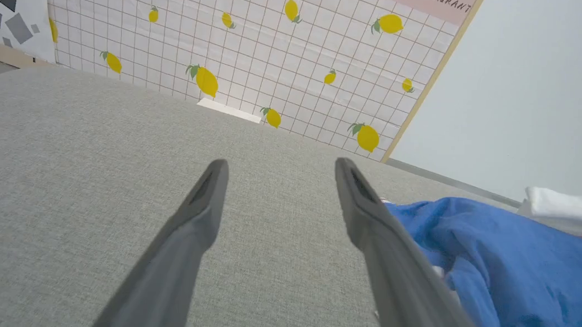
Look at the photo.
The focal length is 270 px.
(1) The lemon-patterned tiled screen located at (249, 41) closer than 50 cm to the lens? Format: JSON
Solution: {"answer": false}
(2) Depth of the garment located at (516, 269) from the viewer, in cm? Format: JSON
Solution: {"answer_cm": 21.8}
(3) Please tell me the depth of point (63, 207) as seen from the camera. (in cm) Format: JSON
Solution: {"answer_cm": 19.1}
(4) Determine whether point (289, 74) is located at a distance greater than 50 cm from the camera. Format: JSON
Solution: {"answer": true}
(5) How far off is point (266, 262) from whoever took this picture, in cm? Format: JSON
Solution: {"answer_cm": 21.6}
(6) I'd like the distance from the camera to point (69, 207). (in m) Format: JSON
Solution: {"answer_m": 0.192}
